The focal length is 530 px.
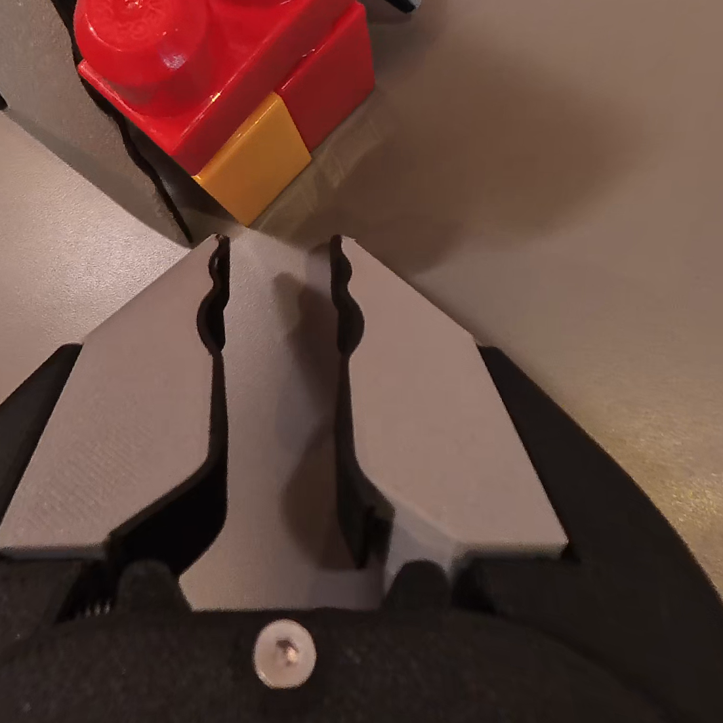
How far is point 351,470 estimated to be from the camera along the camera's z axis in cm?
7.6

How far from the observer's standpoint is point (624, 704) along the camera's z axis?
2.19 inches

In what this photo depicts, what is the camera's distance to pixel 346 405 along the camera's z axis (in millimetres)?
85

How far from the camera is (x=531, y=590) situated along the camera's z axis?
2.62 inches

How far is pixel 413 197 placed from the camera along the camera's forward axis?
161 mm

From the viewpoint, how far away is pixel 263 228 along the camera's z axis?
16.5 cm

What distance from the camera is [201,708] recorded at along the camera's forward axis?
49 millimetres

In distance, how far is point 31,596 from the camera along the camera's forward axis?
5.7 cm

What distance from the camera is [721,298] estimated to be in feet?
0.499
